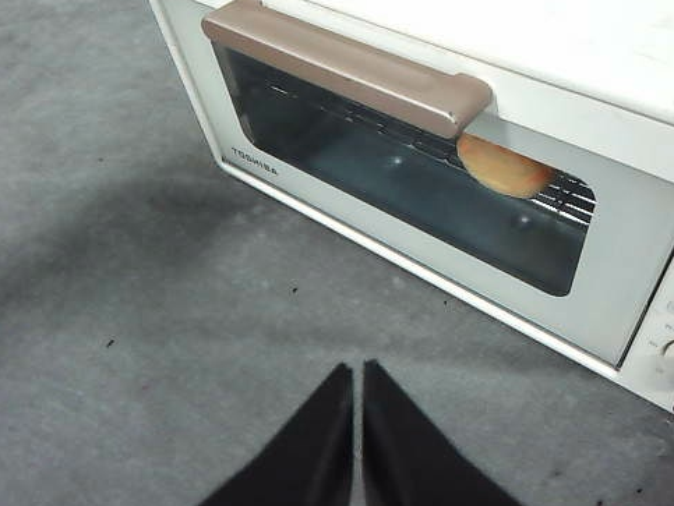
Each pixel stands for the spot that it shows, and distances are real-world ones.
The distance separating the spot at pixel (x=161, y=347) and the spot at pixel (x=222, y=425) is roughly 71 millimeters.
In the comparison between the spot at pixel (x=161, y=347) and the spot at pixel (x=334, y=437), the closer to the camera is the spot at pixel (x=334, y=437).
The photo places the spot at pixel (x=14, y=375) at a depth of 410 millimeters.
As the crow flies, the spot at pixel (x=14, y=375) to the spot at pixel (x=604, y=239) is 360 millimeters.
